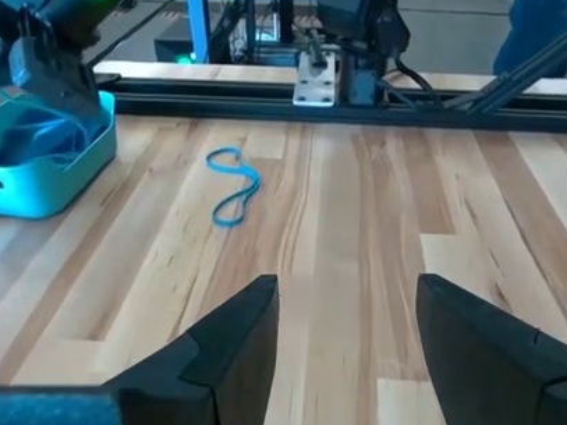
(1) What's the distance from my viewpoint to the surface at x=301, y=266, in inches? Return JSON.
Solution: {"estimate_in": 13.9}
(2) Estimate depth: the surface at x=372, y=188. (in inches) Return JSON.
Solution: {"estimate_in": 17.1}
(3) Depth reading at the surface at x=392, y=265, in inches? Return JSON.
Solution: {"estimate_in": 13.8}
